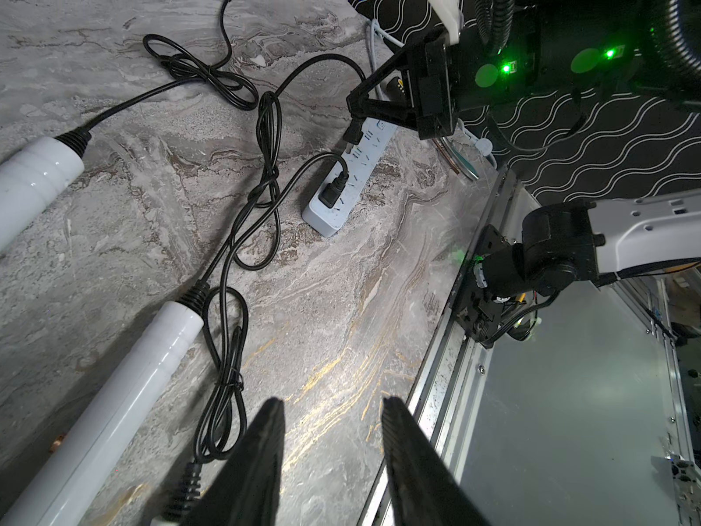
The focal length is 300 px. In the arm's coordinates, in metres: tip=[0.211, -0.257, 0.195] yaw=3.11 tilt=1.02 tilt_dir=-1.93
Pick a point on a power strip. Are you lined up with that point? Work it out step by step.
Power strip: at (323, 218)
Where the gripper would land if lowered straight down: (234, 410)
Offset right in the picture ≈ 0.063 m
Offset up in the picture ≈ 0.174 m
Picture right, in the arm's axes = (cos(yaw), sin(yaw)) = (cos(3.11), sin(3.11)) = (-1.000, 0.032)
Picture up, in the arm's axes = (-sin(yaw), cos(yaw)) = (-0.032, -1.000)
Move = offset right · picture right + offset up · picture up = 0.063 · (-1.000, 0.032) + 0.174 · (-0.032, -1.000) = (-0.069, -0.172) m
Target = tip + move = (0.211, -0.257) + (-0.069, -0.172) = (0.142, -0.429) m
Length of the move = √((-0.069)² + (-0.172)²) = 0.185 m
Lined up (within 0.02 m)? 0.185 ≥ 0.02, so no
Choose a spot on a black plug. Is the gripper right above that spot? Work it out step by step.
Black plug: at (331, 192)
Where the gripper would land if lowered straight down: (234, 410)
Offset right in the picture ≈ 0.070 m
Offset up in the picture ≈ 0.202 m
Picture right, in the arm's axes = (cos(yaw), sin(yaw)) = (cos(3.11), sin(3.11)) = (-1.000, 0.032)
Picture up, in the arm's axes = (-sin(yaw), cos(yaw)) = (-0.032, -1.000)
Move = offset right · picture right + offset up · picture up = 0.070 · (-1.000, 0.032) + 0.202 · (-0.032, -1.000) = (-0.076, -0.200) m
Target = tip + move = (0.211, -0.257) + (-0.076, -0.200) = (0.135, -0.457) m
Length of the move = √((-0.076)² + (-0.200)²) = 0.214 m
Lined up (within 0.02 m)? 0.214 ≥ 0.02, so no
